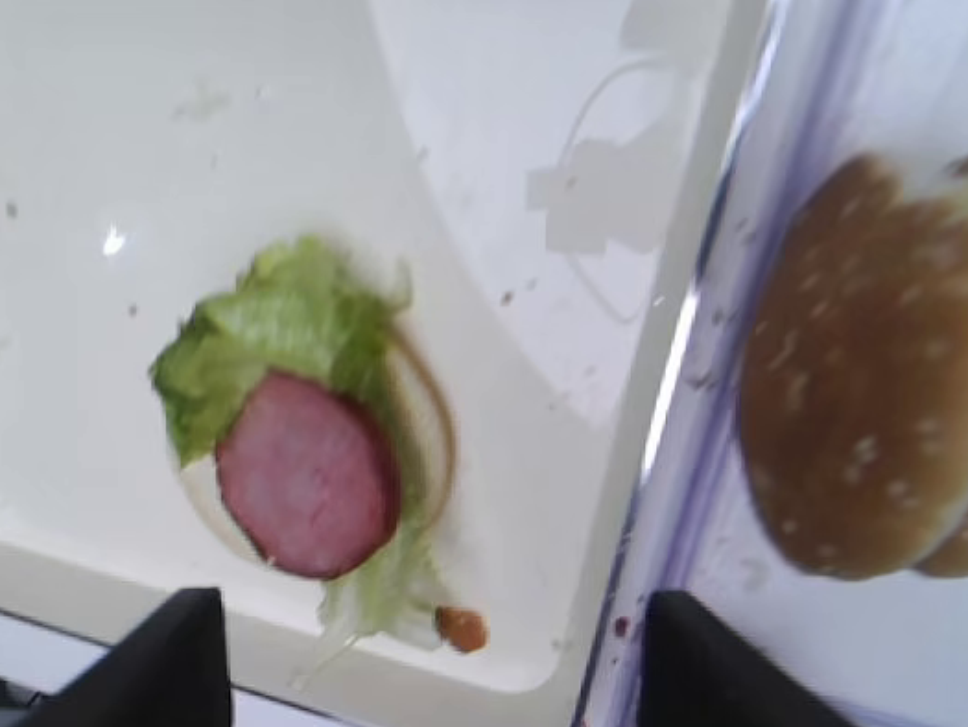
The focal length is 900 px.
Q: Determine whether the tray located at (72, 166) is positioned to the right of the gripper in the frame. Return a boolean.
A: false
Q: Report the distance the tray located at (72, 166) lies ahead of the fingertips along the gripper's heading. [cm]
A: 18.4
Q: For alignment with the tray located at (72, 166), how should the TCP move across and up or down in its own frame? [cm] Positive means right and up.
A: -10.9, 4.2
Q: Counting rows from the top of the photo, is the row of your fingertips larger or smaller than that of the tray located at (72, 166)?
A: larger
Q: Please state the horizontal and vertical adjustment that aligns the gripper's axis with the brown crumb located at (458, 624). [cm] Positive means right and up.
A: 0.8, -10.0
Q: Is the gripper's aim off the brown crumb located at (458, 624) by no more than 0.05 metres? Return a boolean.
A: false
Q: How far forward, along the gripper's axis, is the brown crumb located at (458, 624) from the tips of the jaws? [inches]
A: 5.9
